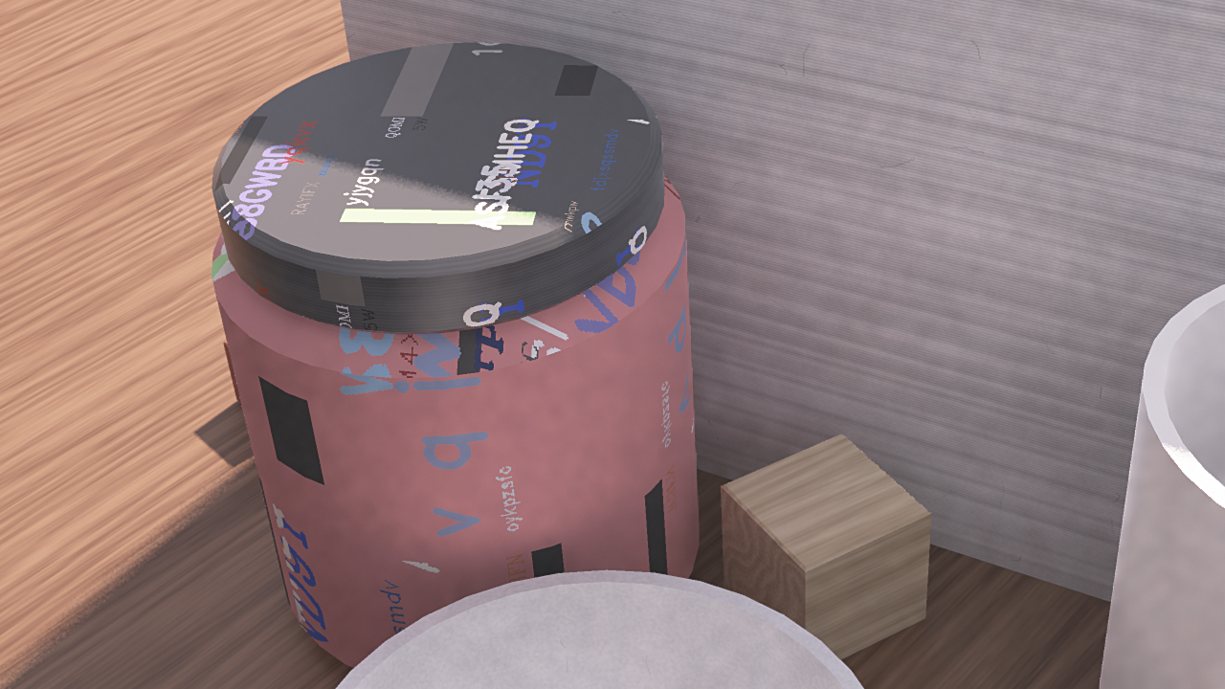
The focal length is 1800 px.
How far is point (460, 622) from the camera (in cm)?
31.8
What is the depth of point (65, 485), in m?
0.417
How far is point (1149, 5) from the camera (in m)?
0.292
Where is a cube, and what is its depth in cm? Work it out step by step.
Position in the image: (829, 544)
Edge pixels: (787, 458), (868, 645)
Size in the image = sqrt((868 - 787)**2 + (645 - 458)**2) = 204 px
True size ~ 4.0 cm
Distance from the camera = focal length * true size / size in the image = 1800 * 4.0 / 204 = 35.3 cm
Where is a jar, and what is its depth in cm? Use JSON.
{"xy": [457, 331], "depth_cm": 30.5}
